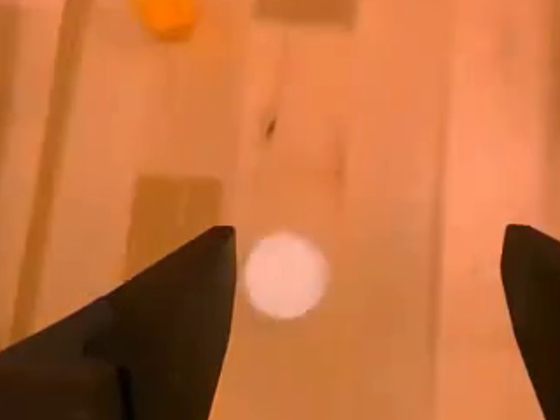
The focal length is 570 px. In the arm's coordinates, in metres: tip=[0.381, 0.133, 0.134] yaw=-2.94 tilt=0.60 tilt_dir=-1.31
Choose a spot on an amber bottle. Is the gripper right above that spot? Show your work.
Amber bottle: pixel (167, 6)
Where the gripper would land: (351, 269)
Offset right in the image ≈ -0.076 m
Offset up in the image ≈ 0.103 m
Image right, in the arm's axes = (cos(yaw), sin(yaw)) = (cos(-2.94), sin(-2.94)) = (-0.980, -0.200)
Image up, in the arm's axes = (-sin(yaw), cos(yaw)) = (0.200, -0.980)
Move = offset right · image right + offset up · image up = -0.076 · (-0.980, -0.200) + 0.103 · (0.200, -0.980) = (0.095, -0.086) m
Goal = tip + move = (0.381, 0.133) + (0.095, -0.086) = (0.476, 0.047) m
Length of the move = √(0.095² + (-0.086)²) = 0.128 m
Lined up (within 0.02 m)? 0.128 ≥ 0.02, so no
